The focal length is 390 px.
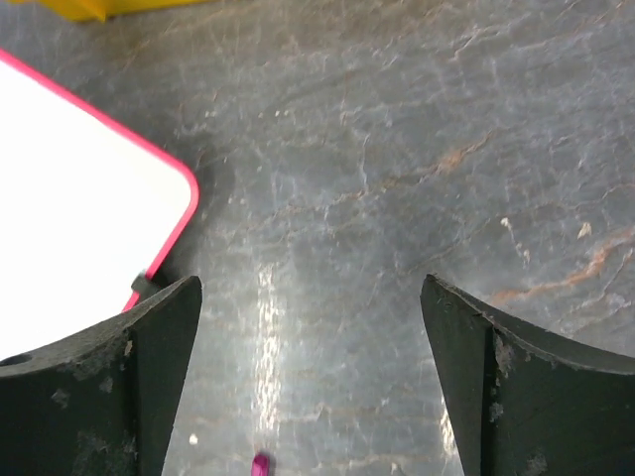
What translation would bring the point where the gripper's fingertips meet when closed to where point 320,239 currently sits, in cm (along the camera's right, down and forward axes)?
(0.6, -1.8, 14.0)

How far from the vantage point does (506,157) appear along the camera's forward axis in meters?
0.26

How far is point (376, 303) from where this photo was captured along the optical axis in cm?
27.8

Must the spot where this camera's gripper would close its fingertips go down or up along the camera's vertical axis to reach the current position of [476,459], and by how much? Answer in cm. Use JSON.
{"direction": "down", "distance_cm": 4.1}

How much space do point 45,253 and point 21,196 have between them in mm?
41

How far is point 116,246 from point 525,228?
28.4 cm

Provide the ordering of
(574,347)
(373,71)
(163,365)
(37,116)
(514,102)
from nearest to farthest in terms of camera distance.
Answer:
(574,347) < (163,365) < (37,116) < (514,102) < (373,71)

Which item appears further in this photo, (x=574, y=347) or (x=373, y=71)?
(x=373, y=71)

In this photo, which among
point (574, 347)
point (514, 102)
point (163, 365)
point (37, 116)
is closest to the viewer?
point (574, 347)

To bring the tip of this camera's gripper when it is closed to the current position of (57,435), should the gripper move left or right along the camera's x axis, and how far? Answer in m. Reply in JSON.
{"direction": "left", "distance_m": 0.043}

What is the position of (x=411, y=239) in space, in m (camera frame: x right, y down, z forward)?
(0.067, 0.001, 0.274)

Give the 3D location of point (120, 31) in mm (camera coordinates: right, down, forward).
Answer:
(-173, -184, 339)

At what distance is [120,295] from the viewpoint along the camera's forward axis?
0.29m

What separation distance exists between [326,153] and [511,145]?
0.419 feet

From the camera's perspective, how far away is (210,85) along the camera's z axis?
31.6 centimetres

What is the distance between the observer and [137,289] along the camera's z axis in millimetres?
284

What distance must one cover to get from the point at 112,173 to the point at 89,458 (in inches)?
8.85

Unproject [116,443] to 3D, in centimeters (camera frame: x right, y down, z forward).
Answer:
(-4.5, 4.6, 8.6)

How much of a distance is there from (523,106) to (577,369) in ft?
0.81

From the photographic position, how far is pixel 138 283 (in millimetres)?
284

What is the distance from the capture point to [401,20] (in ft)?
0.93

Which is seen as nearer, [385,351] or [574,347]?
[574,347]

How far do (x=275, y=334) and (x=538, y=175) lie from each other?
217 mm

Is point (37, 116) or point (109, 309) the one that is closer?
point (37, 116)

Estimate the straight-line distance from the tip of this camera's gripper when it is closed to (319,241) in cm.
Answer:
14.1

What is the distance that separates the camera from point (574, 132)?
252 mm

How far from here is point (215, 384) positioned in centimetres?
30.6
